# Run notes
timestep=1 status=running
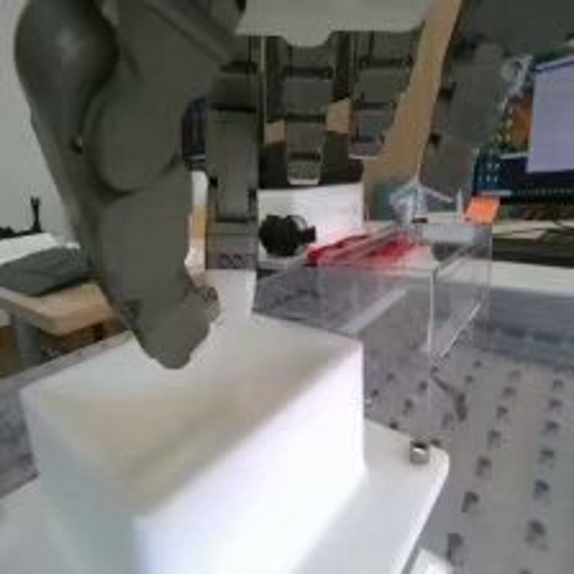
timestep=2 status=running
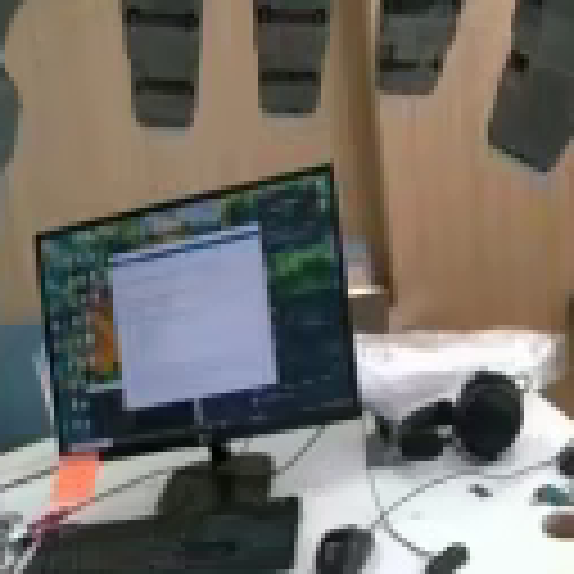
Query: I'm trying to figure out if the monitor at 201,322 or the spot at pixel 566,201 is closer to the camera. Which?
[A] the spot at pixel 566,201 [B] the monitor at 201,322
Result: [B]
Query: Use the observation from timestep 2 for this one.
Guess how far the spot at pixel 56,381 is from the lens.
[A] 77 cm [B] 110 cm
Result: [B]
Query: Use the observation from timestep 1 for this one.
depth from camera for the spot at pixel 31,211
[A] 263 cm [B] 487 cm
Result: [A]
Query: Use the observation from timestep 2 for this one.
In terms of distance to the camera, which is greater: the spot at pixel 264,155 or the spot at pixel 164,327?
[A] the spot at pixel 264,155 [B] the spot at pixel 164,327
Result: [A]
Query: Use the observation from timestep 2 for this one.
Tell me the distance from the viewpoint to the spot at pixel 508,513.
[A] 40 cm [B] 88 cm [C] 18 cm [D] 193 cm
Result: [B]
